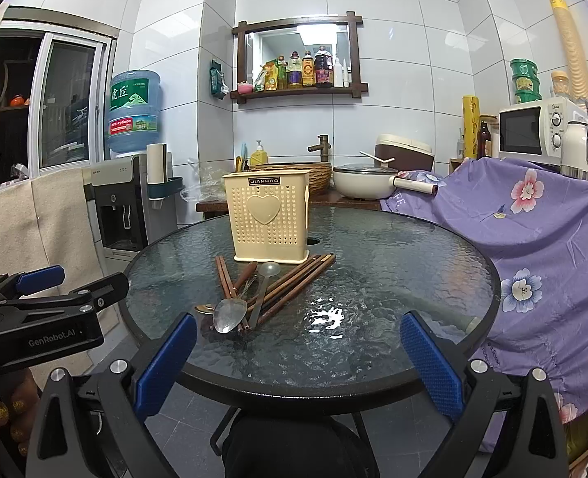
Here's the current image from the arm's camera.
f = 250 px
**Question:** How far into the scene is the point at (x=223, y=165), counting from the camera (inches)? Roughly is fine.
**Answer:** 52 in

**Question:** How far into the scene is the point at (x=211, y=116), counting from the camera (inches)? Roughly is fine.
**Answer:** 44 in

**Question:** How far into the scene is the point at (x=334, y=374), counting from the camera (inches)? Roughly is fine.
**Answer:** 8 in

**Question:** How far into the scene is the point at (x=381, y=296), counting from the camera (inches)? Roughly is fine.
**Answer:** 13 in

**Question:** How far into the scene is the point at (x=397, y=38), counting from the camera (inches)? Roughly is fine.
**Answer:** 41 in

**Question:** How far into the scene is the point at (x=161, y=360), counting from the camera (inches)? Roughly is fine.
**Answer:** 3 in

